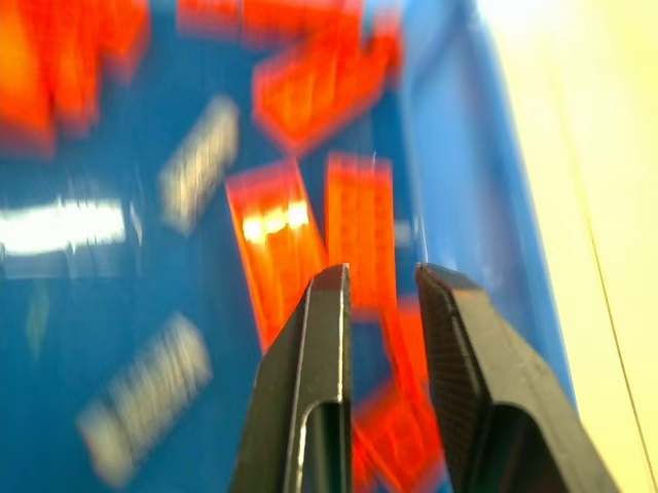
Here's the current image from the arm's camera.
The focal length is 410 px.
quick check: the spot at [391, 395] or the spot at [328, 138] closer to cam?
the spot at [391, 395]
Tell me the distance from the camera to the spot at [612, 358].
about 0.209 meters
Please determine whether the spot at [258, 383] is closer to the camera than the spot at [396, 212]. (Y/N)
Y
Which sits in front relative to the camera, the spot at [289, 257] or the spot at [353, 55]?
the spot at [289, 257]
